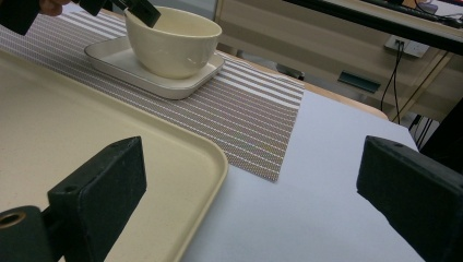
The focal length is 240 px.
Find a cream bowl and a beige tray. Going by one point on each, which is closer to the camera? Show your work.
Cream bowl: at (174, 46), depth ≈ 26.3 cm
Beige tray: at (63, 120), depth ≈ 20.6 cm
Compare the depths: 20.6 < 26.3
Answer: beige tray
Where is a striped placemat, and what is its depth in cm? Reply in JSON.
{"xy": [240, 111], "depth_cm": 29.1}
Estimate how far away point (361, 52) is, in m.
1.22
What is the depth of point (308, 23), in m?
1.25
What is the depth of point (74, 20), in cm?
41.0
